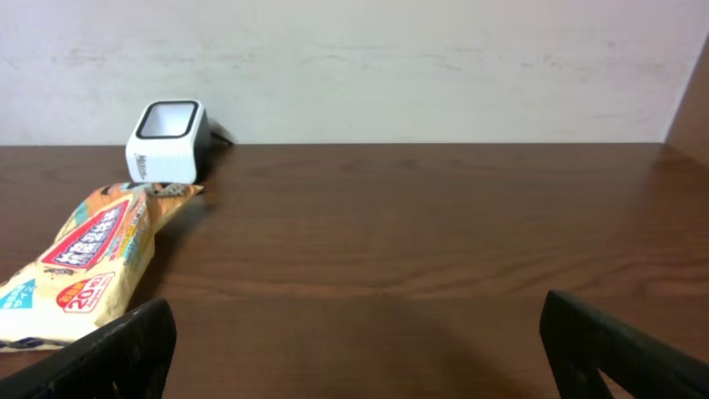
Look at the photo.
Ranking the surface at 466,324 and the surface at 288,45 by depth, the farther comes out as the surface at 288,45.
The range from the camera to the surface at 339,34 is 52.2 centimeters.
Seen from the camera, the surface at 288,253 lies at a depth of 36.7 centimeters.
